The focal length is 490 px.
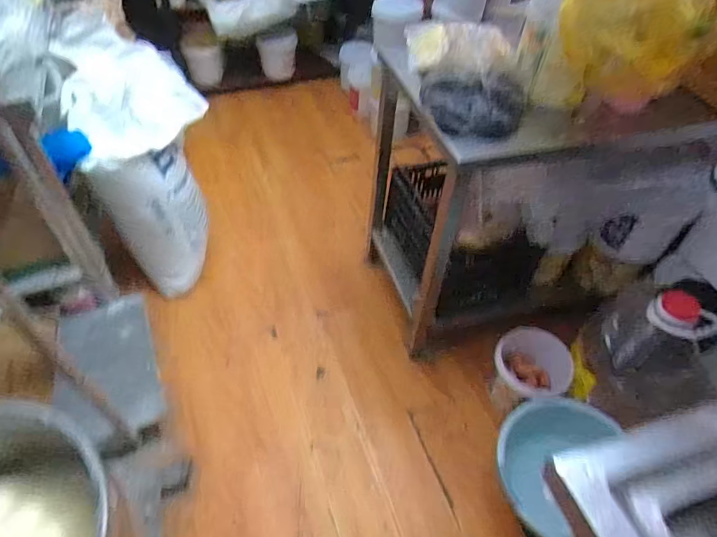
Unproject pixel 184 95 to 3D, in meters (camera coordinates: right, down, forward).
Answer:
(-0.549, -0.547, 1.515)

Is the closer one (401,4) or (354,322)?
(354,322)

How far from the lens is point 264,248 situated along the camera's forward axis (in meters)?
1.922

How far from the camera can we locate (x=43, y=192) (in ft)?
3.950

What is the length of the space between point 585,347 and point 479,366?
293 millimetres

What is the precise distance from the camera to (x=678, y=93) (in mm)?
1121

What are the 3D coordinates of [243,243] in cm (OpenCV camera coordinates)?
(-46.2, -10.1, 193.3)

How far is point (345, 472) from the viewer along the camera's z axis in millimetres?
1327

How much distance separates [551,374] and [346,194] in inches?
43.41

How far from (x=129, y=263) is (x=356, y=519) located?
1.101m

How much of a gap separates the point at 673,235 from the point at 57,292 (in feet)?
5.680

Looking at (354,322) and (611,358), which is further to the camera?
(354,322)

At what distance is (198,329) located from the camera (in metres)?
1.605

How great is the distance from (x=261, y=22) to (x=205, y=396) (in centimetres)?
188.6

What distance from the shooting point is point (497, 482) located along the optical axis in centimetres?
134.1

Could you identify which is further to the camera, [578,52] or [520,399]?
[520,399]

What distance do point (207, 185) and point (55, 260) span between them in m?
0.919

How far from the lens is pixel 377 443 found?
4.560 feet

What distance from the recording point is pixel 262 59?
2.581m

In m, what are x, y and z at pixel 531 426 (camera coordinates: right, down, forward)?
(0.415, 0.382, 1.189)

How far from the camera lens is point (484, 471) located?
4.467 feet

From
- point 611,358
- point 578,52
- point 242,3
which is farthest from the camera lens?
point 242,3

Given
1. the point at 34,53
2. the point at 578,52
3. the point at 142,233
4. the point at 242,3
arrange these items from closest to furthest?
the point at 578,52 < the point at 34,53 < the point at 142,233 < the point at 242,3
